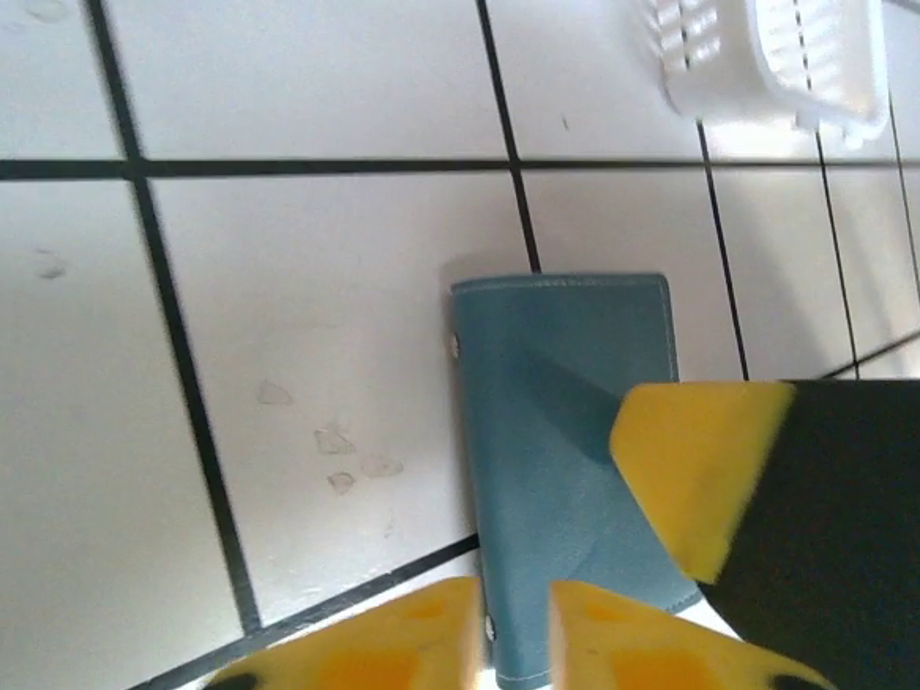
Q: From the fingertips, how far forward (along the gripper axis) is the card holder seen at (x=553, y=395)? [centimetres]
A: Approx. 8.0 cm.
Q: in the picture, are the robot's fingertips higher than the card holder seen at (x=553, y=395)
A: No.
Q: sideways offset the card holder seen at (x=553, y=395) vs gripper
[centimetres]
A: For the card holder seen at (x=553, y=395): 1.2 cm right.
